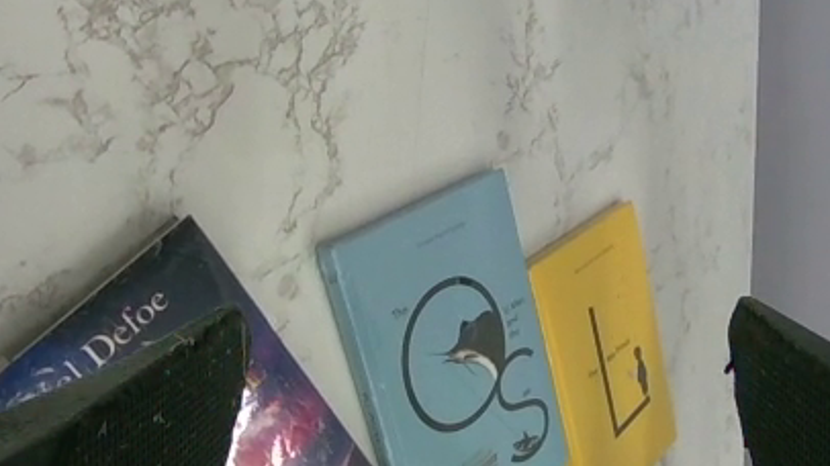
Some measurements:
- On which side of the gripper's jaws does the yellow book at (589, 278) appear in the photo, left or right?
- Right.
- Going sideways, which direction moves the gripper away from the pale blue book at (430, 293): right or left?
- Right.
